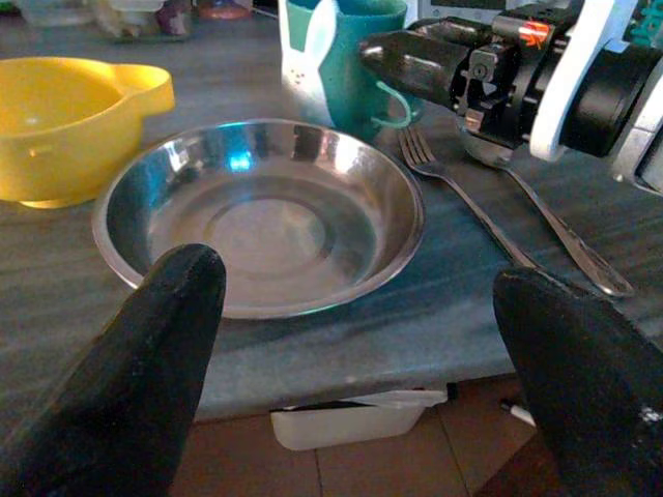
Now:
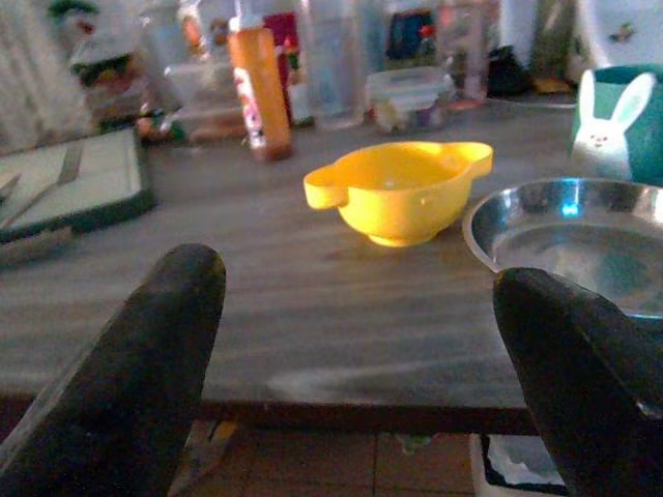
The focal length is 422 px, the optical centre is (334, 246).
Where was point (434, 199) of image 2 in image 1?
[53, 148]
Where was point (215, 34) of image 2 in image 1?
out of view
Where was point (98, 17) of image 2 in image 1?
out of view
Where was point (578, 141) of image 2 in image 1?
[283, 74]
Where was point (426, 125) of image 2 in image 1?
[169, 34]
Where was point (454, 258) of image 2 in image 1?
hidden
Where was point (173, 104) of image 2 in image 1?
out of view
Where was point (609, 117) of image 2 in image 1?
[303, 49]
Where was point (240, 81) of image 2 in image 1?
out of view
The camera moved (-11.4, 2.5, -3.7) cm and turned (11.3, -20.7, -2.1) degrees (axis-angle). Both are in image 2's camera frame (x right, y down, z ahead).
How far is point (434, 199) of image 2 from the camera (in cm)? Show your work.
In image 1: (53, 148)
Lens distortion: small
With the camera's turn undone = (53, 148) rotated by (-11.3, 20.7, 2.1) degrees = (243, 235)
Disparity in x = 243 - 434 = -191 px
Pixels from centre = 243 - 334 = -91 px
Depth = (focal length * move right - pixels from centre * move ahead) / disparity = (422 * (-11.4) - (-91) * (-3.7)) / (-191) = (-4810.8 - 336.7) / (-191) = -5147.5 / (-191) = 27.0 cm
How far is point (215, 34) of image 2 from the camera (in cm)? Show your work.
In image 1: out of view, so can't triangulate
Depth by eye ≈ 68.1 cm
